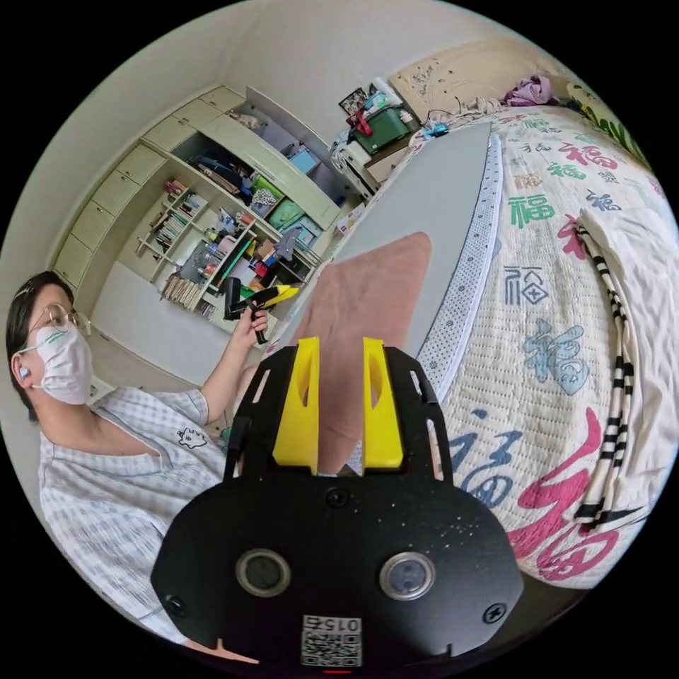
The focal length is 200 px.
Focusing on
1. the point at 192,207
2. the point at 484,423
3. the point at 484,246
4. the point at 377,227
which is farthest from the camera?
the point at 192,207

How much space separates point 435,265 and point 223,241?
252.3 cm

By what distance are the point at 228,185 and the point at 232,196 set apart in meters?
0.173

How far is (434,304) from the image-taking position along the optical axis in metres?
0.335

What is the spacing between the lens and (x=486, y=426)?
0.196 m

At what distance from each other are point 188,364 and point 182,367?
0.104 meters

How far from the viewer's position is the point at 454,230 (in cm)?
37.4

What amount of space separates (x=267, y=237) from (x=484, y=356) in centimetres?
273.9

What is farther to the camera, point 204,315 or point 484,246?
point 204,315

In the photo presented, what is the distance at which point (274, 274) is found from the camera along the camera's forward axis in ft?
9.141

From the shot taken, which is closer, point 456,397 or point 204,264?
point 456,397

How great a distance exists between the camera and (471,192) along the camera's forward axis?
0.377 meters

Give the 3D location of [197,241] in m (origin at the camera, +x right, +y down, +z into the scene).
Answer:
(-1.952, -1.434, 2.172)

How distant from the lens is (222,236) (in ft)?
7.195

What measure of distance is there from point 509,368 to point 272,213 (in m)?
2.929

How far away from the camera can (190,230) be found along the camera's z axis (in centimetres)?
207.2

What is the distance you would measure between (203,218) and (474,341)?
334.6 cm

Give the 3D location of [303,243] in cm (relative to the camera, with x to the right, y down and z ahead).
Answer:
(-48.6, -144.9, 264.8)

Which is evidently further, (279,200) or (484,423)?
(279,200)

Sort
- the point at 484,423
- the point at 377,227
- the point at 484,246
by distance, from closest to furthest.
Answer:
1. the point at 484,423
2. the point at 484,246
3. the point at 377,227

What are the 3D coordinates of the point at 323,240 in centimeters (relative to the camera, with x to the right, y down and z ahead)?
(-18.4, -146.9, 259.7)

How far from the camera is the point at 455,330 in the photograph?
0.286 meters

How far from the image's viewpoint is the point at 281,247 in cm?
188.6
